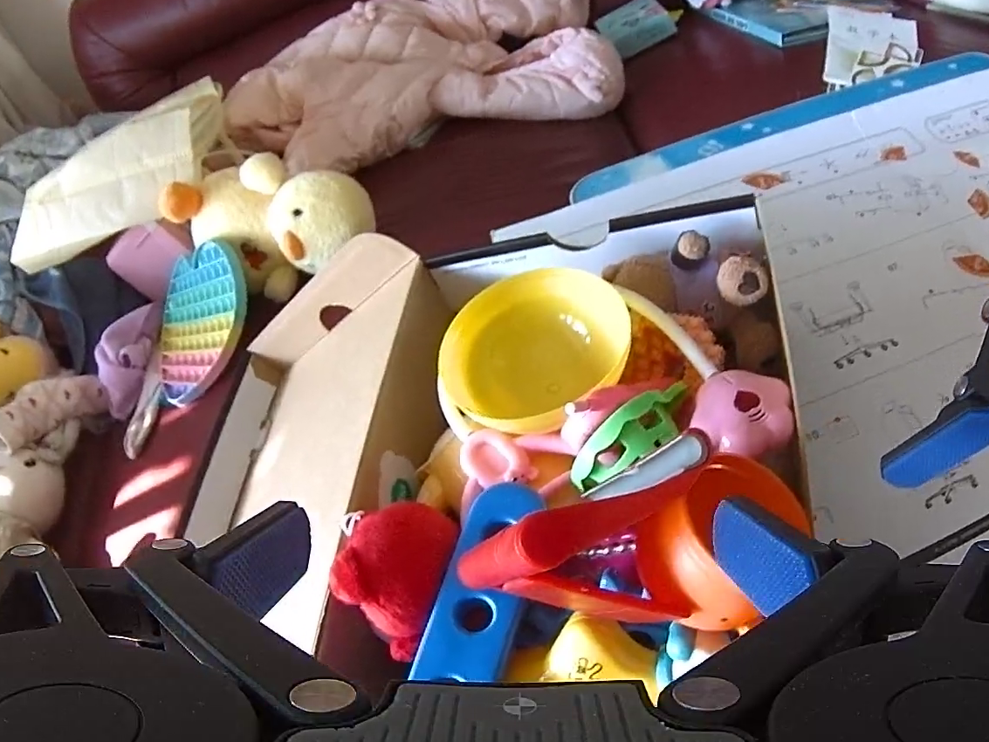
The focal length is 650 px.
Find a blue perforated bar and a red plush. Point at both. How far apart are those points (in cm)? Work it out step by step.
Blue perforated bar: pixel (478, 585), depth ~ 22.3 cm
Red plush: pixel (393, 568), depth ~ 28.2 cm
Difference in the image plane ~ 4.5 cm
Depth difference = 28.2 - 22.3 = 5.9 cm
Total distance = sqrt(difference in the image plane**2 + depth difference**2) = sqrt(4.5**2 + 5.9**2) = 7.4 cm
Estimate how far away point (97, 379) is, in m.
0.706
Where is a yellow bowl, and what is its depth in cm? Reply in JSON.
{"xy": [532, 351], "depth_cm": 36.6}
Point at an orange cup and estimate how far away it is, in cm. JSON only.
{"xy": [689, 542], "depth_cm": 21.9}
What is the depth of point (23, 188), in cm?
81.9
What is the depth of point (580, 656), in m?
0.256
